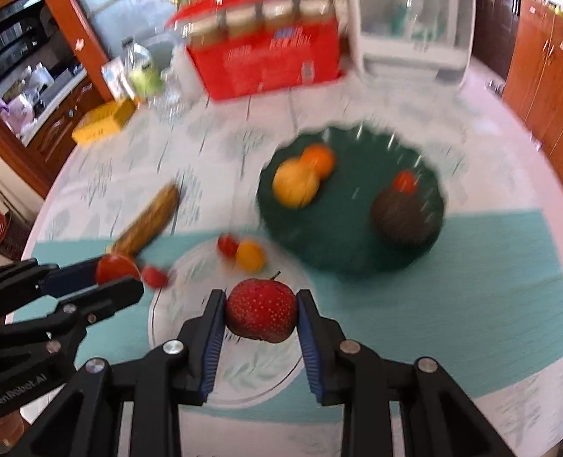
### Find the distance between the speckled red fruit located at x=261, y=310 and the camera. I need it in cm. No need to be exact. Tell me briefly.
Roughly 10 centimetres.

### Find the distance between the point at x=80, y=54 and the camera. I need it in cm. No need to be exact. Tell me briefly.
Roughly 48 centimetres.

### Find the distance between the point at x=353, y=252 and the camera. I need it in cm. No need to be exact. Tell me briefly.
Roughly 29 centimetres.

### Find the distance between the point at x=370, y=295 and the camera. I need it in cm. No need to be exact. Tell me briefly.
Roughly 27 centimetres.

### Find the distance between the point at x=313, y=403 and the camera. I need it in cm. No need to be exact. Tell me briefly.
Roughly 22 centimetres.

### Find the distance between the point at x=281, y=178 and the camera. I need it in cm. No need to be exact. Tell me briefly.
Roughly 31 centimetres.

